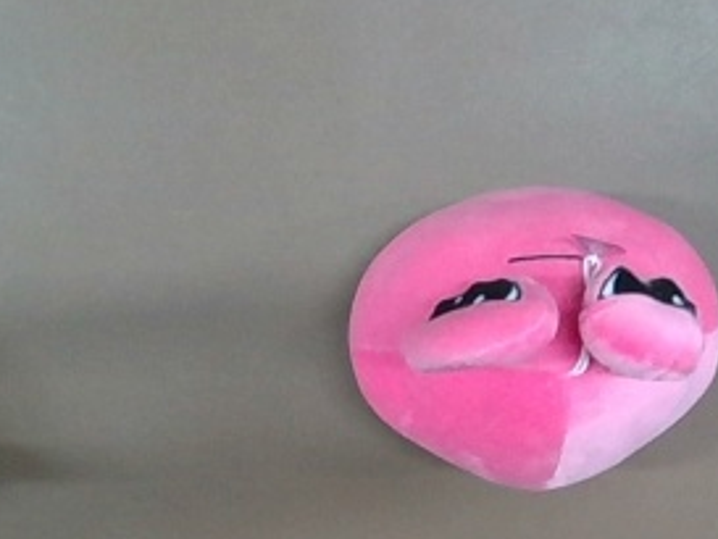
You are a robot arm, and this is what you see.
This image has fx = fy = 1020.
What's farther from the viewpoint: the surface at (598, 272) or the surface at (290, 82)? The surface at (290, 82)
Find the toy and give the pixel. (537, 337)
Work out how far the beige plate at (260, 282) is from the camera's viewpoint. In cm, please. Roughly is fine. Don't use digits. Not found
